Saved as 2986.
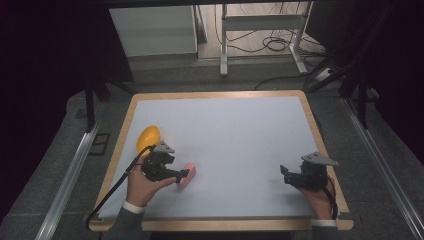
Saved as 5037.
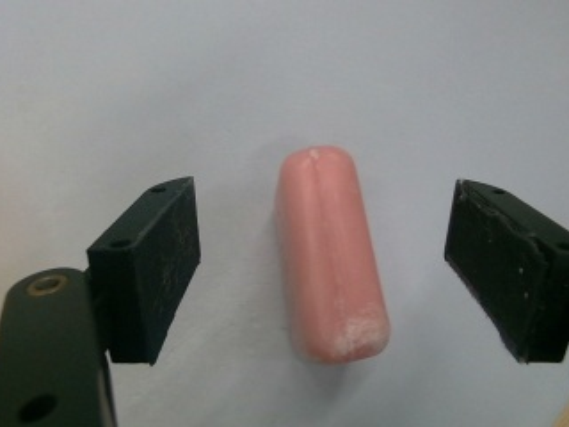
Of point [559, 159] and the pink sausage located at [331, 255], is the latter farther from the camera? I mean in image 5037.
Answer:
no
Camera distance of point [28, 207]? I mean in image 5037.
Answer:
~182 mm
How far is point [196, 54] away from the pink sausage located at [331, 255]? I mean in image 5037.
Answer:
~153 mm
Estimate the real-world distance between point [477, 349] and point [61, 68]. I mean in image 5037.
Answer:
~256 mm
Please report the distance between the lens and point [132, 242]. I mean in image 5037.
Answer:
~74 mm
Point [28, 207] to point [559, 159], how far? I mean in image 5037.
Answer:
~282 mm
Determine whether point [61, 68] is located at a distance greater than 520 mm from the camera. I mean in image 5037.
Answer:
no
